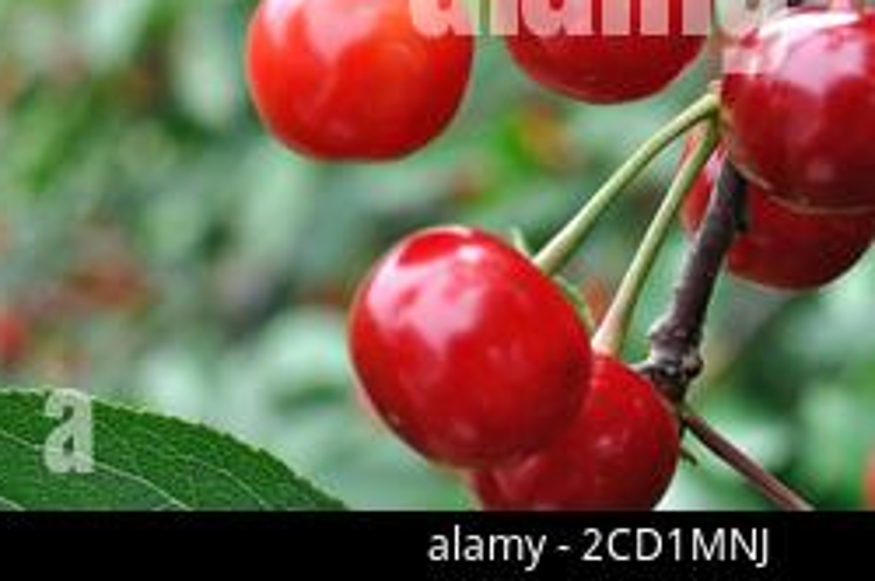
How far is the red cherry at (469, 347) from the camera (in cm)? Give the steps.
Opposite edges: (347, 347), (589, 347)
True size ~ 2.1 cm
Size in pixels = 589 - 347 = 242 px
Focal length ~ 3870 px
Depth = focal length * true size / size in pixels = 3870 * 2.1 / 242 = 33.6 cm
